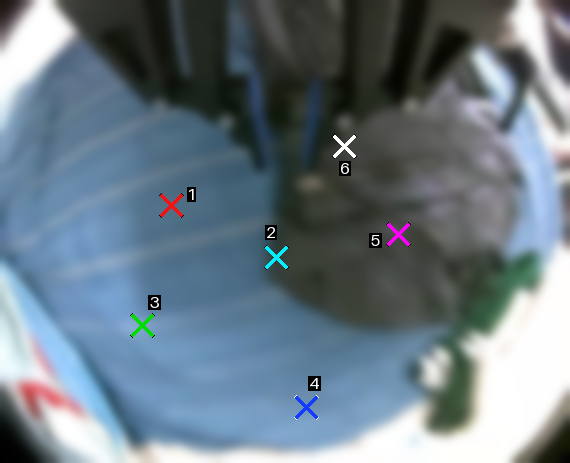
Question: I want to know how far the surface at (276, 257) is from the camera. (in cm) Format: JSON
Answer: {"result_cm": 15.6}

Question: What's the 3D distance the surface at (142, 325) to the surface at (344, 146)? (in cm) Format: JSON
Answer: {"result_cm": 21.4}

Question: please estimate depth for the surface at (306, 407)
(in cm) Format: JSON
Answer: {"result_cm": 15.5}

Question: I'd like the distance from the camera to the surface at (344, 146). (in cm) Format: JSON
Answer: {"result_cm": 15.3}

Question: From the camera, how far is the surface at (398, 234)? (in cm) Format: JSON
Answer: {"result_cm": 15.9}

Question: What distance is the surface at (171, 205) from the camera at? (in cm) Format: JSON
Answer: {"result_cm": 14.5}

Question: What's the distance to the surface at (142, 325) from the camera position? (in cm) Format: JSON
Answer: {"result_cm": 13.6}

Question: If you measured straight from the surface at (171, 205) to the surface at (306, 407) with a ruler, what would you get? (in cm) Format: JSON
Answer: {"result_cm": 21.7}

